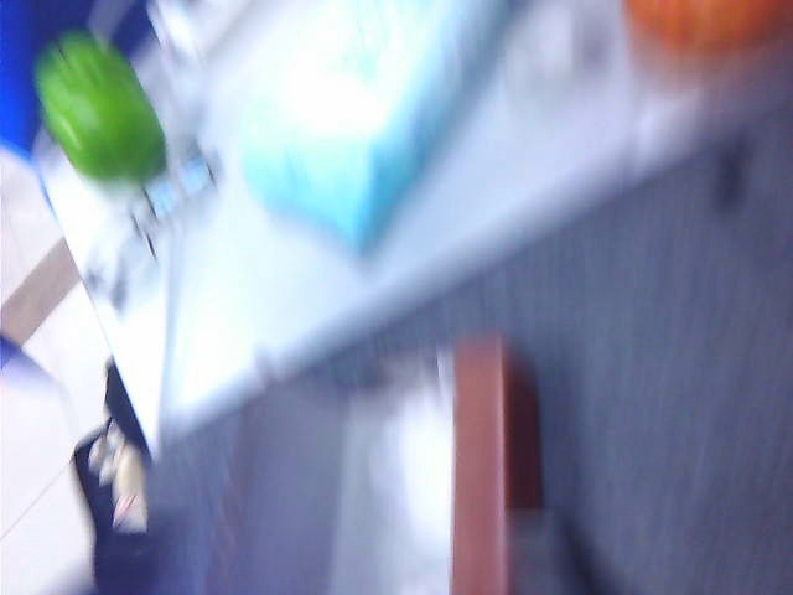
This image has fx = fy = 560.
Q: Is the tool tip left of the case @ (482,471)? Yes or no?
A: Yes.
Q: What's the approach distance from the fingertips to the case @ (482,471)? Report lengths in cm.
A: 7
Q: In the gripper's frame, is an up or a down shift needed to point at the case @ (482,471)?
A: down
